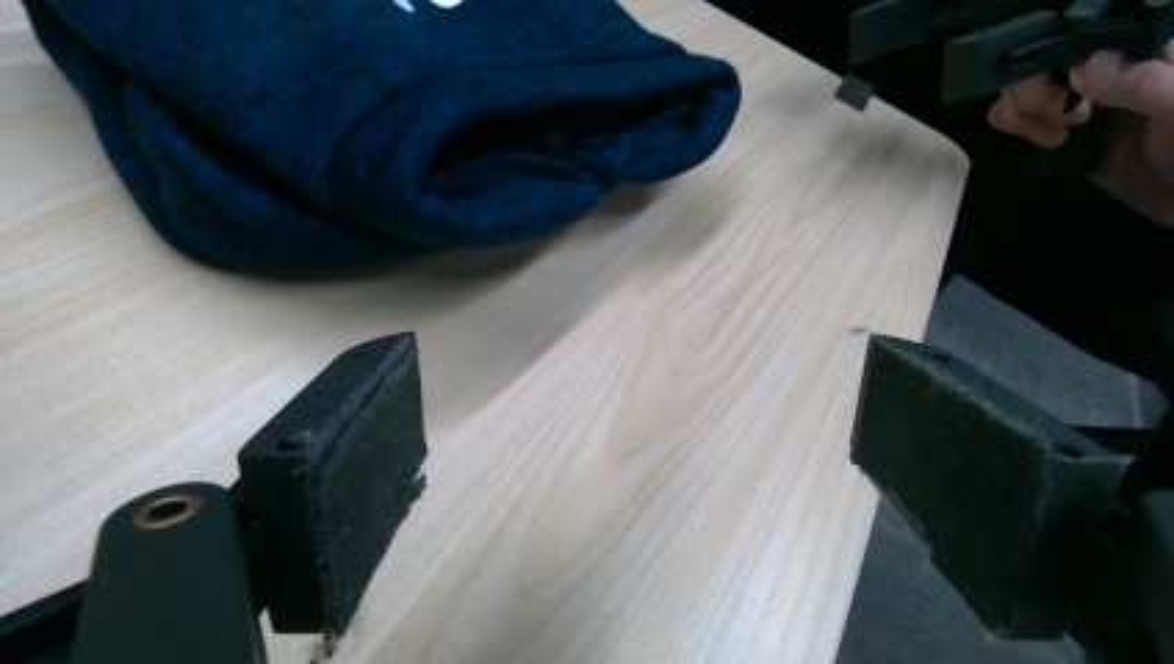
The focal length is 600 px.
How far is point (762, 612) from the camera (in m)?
0.145
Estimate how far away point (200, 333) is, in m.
0.147
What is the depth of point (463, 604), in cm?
12.7
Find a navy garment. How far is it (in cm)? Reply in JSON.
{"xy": [336, 134], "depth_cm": 13.8}
